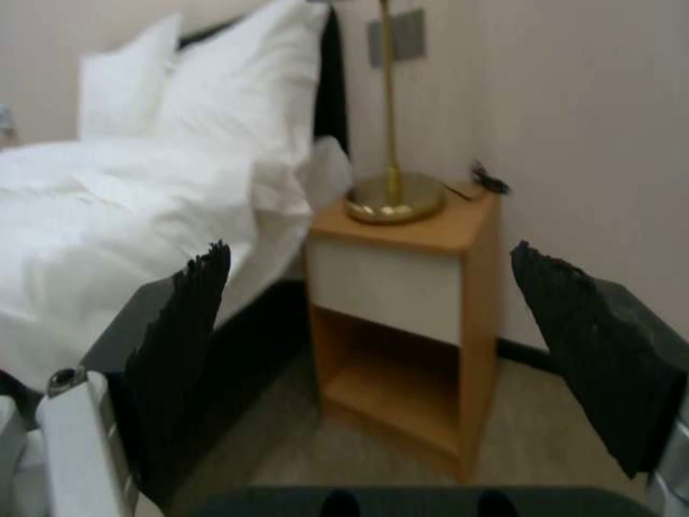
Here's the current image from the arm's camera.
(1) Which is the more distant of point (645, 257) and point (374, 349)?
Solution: It would be point (374, 349).
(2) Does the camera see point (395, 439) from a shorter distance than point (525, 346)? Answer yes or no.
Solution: Yes.
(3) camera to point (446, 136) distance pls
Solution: Looks like 96.7 cm.
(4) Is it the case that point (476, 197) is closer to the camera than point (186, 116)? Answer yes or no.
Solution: Yes.
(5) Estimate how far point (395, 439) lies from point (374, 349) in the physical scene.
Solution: They're about 23.0 cm apart.
